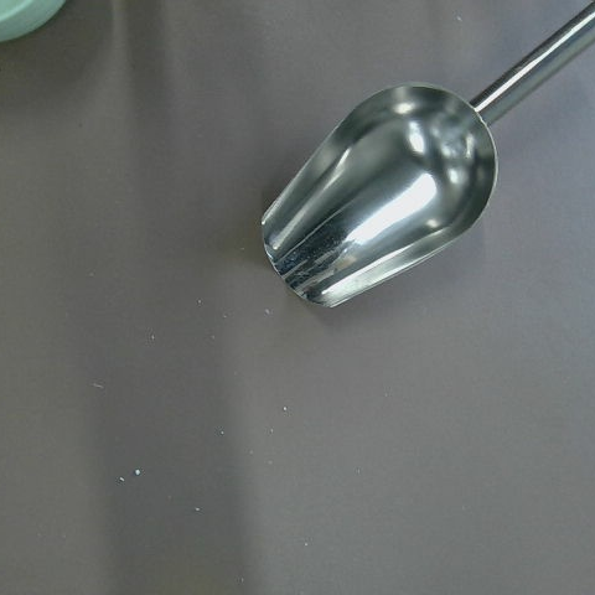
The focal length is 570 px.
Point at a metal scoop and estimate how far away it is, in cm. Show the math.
Pixel: (401, 179)
Opposite edges: (395, 87), (494, 186)
Span in the image = √((494 − 395)² + (186 − 87)²) = 140 px
Real span ≈ 8.0 cm
Depth = focal length × real span / span in the image = 570 × 8.0 / 140 = 32.6 cm
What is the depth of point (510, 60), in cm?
36.8
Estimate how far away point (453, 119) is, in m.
0.332
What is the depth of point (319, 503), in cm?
36.4
